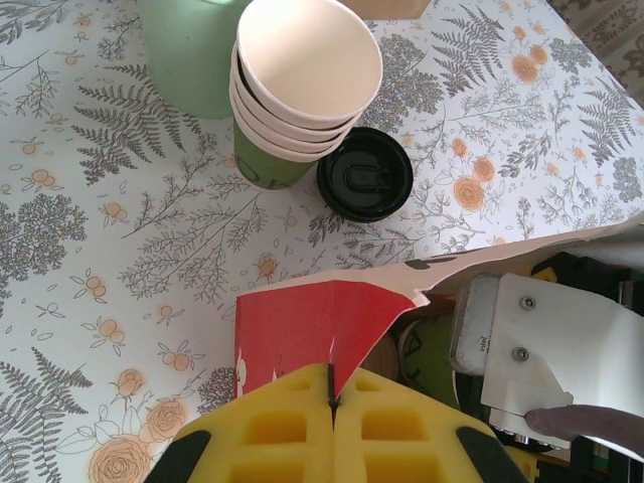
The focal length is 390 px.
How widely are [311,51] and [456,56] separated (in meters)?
0.326

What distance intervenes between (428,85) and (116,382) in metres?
0.434

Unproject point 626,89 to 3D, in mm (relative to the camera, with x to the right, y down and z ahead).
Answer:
(444, -226, 573)

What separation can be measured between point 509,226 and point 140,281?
38.5 centimetres

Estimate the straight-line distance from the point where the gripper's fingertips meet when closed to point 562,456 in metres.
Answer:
0.146

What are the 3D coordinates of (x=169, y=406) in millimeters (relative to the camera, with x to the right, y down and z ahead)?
(-120, 127, 301)

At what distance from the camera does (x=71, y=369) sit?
28.7cm

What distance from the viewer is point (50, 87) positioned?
329 mm

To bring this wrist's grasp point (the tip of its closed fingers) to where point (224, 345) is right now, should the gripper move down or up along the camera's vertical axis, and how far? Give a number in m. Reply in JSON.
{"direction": "down", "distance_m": 0.051}

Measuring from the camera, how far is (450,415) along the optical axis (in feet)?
0.220

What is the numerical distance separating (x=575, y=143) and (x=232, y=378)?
508 millimetres

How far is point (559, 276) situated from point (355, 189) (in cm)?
20.5

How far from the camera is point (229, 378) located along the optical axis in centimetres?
31.8

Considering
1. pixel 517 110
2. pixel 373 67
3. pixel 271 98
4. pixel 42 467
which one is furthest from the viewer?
pixel 517 110

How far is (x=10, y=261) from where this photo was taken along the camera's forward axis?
0.954 feet

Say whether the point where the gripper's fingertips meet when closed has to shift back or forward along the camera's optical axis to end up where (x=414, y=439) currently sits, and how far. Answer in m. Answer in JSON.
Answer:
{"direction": "back", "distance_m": 0.024}

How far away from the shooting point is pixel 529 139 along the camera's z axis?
48.7cm

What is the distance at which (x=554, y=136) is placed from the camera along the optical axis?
50.2cm

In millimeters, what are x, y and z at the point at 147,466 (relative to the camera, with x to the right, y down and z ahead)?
(-132, 166, 287)

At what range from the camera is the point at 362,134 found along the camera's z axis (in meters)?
0.371

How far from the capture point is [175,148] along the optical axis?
34.9 cm

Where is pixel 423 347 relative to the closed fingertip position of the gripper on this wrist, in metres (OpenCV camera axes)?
(0.070, 0.043, 0.194)

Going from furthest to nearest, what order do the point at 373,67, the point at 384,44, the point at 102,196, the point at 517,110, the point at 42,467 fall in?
1. the point at 517,110
2. the point at 384,44
3. the point at 102,196
4. the point at 42,467
5. the point at 373,67

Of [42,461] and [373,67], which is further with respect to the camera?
[42,461]

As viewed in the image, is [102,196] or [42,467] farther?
[102,196]

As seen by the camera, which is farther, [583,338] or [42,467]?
[42,467]

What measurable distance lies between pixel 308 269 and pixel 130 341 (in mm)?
157
